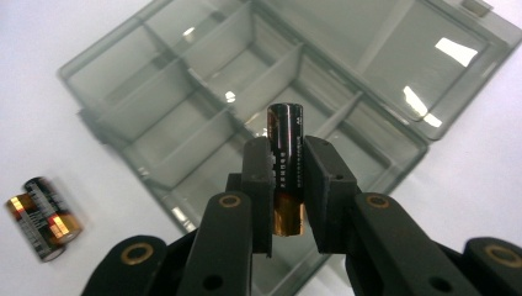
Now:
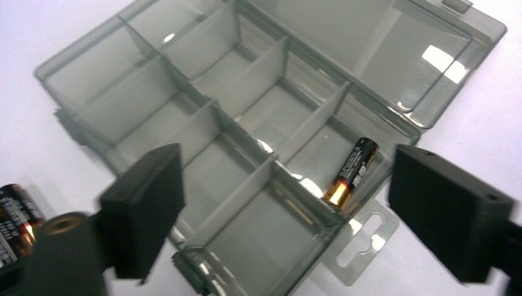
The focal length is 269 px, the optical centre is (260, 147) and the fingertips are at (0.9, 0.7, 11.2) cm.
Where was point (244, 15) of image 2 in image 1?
[260, 15]
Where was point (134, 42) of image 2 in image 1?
[151, 41]
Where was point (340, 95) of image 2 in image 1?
[353, 103]
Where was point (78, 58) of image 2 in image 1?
[98, 58]
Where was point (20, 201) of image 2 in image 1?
[47, 194]
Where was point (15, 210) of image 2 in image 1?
[43, 202]
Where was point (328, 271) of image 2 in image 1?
[331, 269]
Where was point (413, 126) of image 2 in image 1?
[421, 137]
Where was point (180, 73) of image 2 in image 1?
[196, 75]
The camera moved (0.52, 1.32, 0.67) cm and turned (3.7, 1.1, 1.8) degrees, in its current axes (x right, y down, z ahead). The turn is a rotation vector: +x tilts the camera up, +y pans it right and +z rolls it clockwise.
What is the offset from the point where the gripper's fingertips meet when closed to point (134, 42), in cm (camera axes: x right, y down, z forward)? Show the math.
Match in image 1: (151, 41)
Lens distortion: small
With the camera's turn undone = (151, 41) rotated by (-3.7, -1.1, -1.8) degrees = (145, 63)
Parallax in y = 63 - 42 = 21 px
Pixels from centre = 63 - 147 = -84 px
Depth = (focal length * move down - pixels from centre * move ahead) / parallax = (269 * 1.32 - (-84) * 0.67) / 21 = (355.08 - (-56.28)) / 21 = 411.36 / 21 = 19.6 cm
Right of the camera = (x - centre x) * depth / focal length = (134 - 260) * 19.6 / 269 = -9.2 cm
Down from the camera = (y - centre y) * depth / focal length = (42 - 147) * 19.6 / 269 = -7.7 cm
From the fingertips = (right, down, depth) - fingertips = (-9.2, -7.7, 19.6) - (0.9, 0.7, 11.2) = (-10.1, -8.4, 8.4) cm
Between the fingers? no
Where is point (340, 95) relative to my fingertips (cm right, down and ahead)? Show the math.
Match in image 1: (353, 103)
Lens distortion: small
With the camera's turn undone = (353, 103) rotated by (-3.7, -1.1, -1.8) degrees = (345, 118)
Parallax in y = 118 - 95 = 23 px
Pixels from centre = 118 - 147 = -29 px
Depth = (focal length * move down - pixels from centre * move ahead) / parallax = (269 * 1.32 - (-29) * 0.67) / 23 = (355.08 - (-19.43)) / 23 = 374.51 / 23 = 16.3 cm
Right of the camera = (x - centre x) * depth / focal length = (340 - 260) * 16.3 / 269 = 4.8 cm
Down from the camera = (y - centre y) * depth / focal length = (95 - 147) * 16.3 / 269 = -3.2 cm
From the fingertips = (right, down, depth) - fingertips = (4.8, -3.2, 16.3) - (0.9, 0.7, 11.2) = (3.9, -3.9, 5.1) cm
Between the fingers? no
